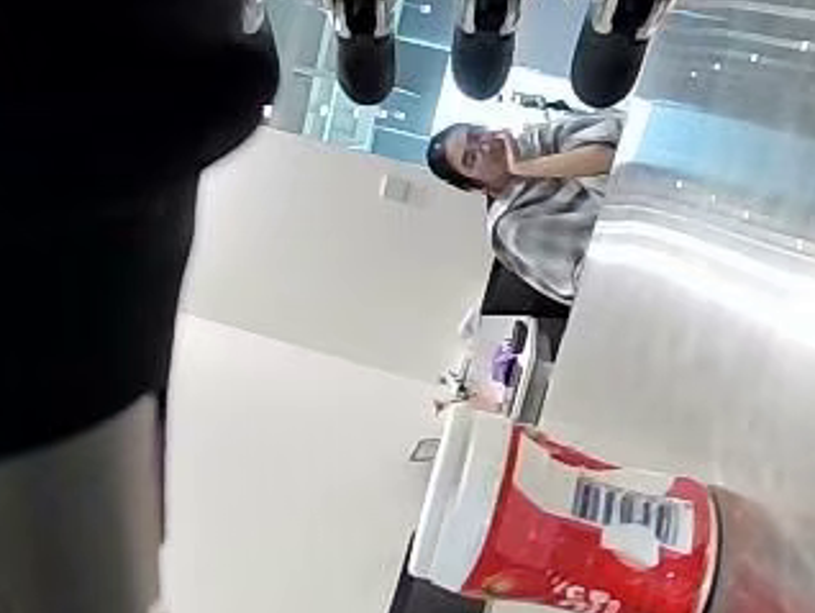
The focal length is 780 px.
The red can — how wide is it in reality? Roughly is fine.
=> 5 cm
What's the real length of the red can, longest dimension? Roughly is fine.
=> 9 cm
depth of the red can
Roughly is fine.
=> 24 cm
